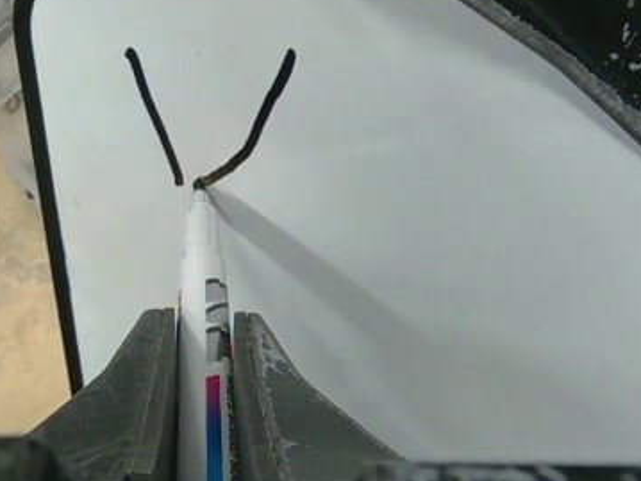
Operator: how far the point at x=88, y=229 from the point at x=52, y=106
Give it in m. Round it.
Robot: About 0.03 metres
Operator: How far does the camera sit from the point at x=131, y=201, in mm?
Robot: About 197 millimetres
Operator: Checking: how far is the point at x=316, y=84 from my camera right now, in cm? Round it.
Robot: About 17 centimetres
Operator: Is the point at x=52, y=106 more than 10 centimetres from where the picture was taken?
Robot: Yes
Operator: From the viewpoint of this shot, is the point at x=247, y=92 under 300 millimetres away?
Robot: Yes
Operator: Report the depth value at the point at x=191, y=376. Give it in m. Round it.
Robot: About 0.11 metres
